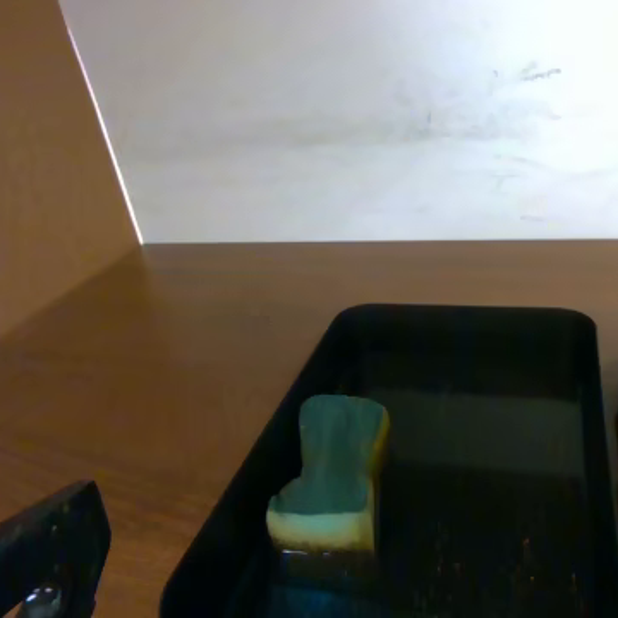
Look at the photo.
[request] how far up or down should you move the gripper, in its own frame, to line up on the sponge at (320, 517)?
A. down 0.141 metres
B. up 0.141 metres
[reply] A.
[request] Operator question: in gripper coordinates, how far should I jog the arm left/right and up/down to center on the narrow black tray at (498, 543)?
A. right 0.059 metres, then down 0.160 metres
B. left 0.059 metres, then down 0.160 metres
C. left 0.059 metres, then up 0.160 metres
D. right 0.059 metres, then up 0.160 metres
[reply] A.
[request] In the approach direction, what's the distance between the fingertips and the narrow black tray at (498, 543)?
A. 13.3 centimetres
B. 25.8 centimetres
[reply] A.
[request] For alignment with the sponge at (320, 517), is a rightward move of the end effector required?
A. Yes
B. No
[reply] B.
